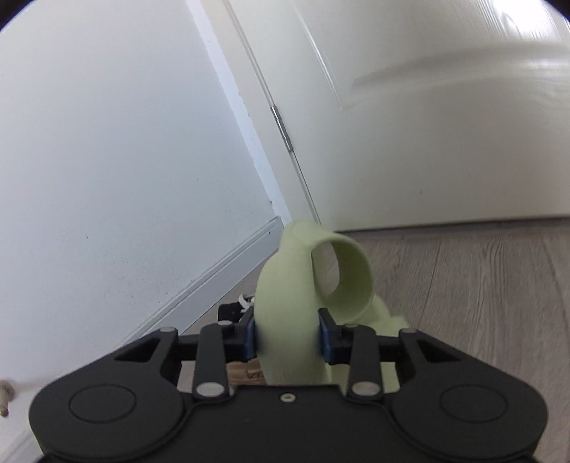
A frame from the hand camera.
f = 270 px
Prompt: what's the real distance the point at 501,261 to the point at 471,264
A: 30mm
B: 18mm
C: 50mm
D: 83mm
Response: C

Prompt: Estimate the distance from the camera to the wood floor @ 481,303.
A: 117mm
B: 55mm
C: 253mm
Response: C

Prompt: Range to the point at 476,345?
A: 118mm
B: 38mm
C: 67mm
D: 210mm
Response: D

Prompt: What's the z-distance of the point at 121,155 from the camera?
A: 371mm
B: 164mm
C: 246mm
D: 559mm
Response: A

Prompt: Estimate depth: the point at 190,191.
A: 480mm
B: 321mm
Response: A

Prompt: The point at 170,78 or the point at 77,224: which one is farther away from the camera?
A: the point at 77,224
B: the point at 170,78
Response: B

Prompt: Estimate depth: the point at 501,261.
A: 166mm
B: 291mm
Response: B

